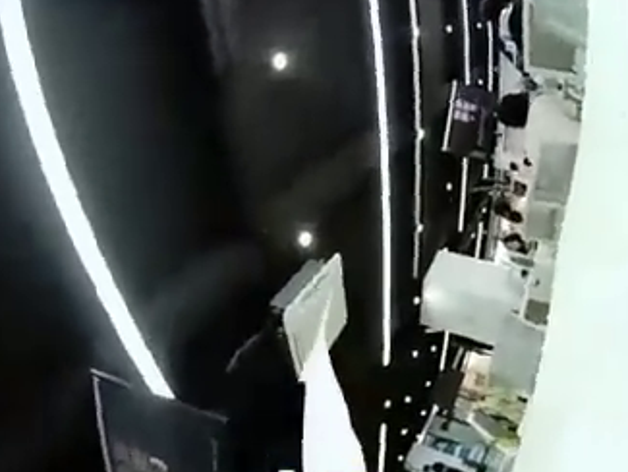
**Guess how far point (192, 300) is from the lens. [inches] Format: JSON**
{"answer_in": 112.9}

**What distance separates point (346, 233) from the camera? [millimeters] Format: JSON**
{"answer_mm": 4397}

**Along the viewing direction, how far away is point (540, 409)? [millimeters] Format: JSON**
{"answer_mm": 510}

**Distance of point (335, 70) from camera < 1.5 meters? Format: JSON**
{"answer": false}

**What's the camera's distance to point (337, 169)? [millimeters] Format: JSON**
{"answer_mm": 4009}

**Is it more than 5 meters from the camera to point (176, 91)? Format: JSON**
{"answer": false}

